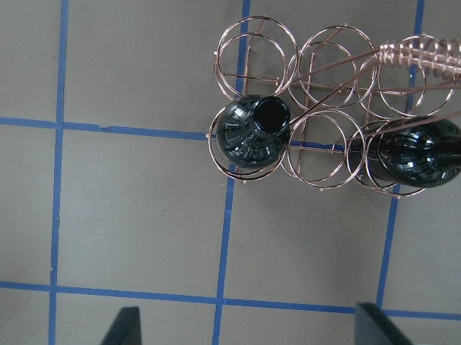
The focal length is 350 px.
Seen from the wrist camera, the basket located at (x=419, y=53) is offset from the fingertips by 9 cm right.
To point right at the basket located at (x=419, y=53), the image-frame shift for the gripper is up.
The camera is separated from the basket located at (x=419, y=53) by 17 cm.
